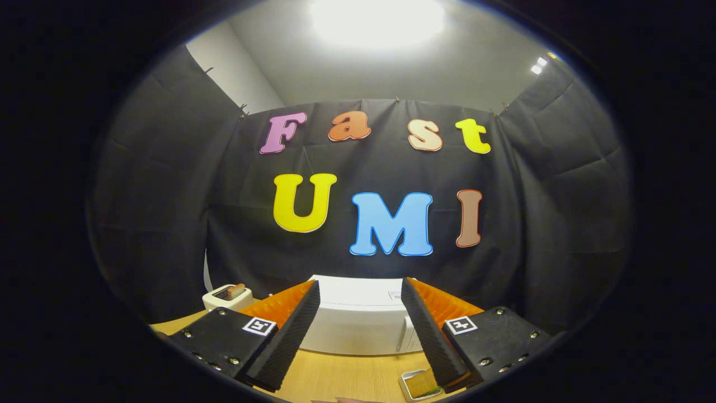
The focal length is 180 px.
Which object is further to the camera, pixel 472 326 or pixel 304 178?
pixel 304 178

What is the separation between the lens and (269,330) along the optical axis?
0.06m

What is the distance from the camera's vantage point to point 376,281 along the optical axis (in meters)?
0.63

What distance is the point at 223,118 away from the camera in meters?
0.80

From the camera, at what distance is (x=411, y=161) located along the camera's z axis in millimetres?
812

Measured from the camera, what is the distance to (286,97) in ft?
6.89

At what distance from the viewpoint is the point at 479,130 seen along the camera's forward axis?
0.84 m

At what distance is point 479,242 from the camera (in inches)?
27.94

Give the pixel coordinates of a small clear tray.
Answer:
(420, 385)

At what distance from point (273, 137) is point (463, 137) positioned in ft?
3.57

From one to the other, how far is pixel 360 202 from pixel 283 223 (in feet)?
1.19

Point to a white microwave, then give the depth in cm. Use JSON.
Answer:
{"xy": [358, 319], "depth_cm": 37.6}

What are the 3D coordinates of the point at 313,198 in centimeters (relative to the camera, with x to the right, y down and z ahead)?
(-22.0, -5.3, 79.5)

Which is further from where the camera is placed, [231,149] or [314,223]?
[231,149]

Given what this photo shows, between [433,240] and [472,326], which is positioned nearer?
[472,326]

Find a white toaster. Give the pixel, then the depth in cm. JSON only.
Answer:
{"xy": [226, 296], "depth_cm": 42.1}

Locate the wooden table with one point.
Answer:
(330, 372)

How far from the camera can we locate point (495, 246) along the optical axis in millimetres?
697

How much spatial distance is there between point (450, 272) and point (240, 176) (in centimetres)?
119.7

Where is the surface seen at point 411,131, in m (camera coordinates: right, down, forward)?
(0.258, -0.469, 0.864)

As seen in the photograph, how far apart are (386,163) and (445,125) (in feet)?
1.55
